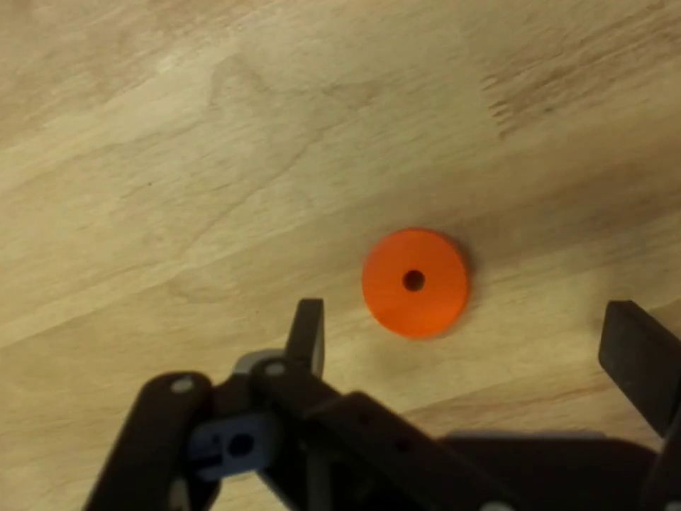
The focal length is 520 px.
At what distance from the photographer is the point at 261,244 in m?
0.198

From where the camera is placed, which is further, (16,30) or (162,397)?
(16,30)

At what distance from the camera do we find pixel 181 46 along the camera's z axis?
0.677 ft

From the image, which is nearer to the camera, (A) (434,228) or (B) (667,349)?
(B) (667,349)

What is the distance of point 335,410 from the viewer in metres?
0.093

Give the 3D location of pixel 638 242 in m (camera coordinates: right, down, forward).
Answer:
(0.096, -0.004, 0.163)

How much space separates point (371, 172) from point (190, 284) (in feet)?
0.273

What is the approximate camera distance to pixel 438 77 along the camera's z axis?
0.180 m

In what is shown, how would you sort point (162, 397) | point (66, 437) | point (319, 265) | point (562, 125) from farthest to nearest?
point (66, 437), point (319, 265), point (562, 125), point (162, 397)

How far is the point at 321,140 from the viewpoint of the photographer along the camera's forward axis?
0.191 meters

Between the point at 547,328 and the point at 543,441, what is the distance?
8.5 cm

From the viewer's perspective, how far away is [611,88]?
0.165 metres

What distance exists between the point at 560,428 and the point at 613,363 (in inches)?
1.36

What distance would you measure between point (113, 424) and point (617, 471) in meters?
0.195

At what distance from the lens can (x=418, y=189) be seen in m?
0.182

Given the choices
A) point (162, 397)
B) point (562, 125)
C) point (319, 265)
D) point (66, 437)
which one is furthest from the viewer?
point (66, 437)

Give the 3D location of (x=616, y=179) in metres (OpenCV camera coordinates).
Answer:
(0.089, -0.024, 0.165)

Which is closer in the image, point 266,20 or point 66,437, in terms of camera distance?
point 266,20

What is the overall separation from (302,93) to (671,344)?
143 mm

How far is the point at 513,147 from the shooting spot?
0.173m

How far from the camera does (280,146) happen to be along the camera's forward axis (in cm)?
19.6

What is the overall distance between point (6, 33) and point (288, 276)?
0.163 m

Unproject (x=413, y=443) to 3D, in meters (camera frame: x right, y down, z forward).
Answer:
(0.012, 0.031, 0.084)
